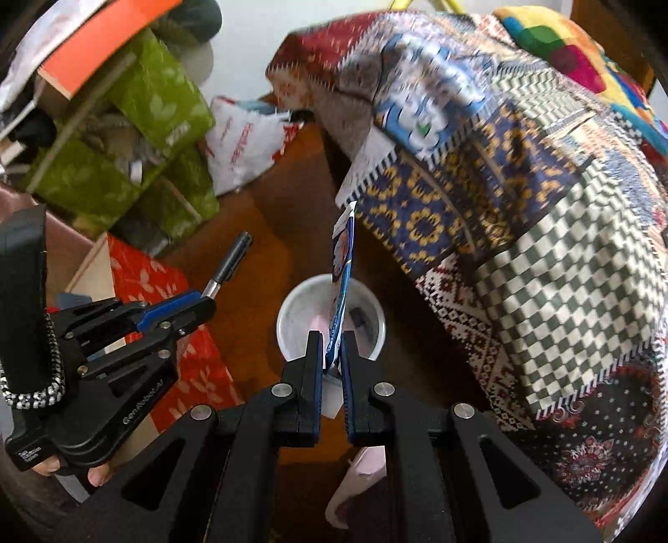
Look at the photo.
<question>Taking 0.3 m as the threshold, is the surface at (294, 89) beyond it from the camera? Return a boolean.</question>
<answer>True</answer>
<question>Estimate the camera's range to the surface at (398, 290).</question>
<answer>0.608 m</answer>
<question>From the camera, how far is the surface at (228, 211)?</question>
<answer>0.777 m</answer>
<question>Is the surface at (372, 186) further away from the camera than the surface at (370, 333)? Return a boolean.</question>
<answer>False</answer>
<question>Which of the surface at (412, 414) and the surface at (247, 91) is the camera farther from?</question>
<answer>The surface at (247, 91)</answer>
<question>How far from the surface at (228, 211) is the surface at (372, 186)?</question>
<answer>0.636 m</answer>
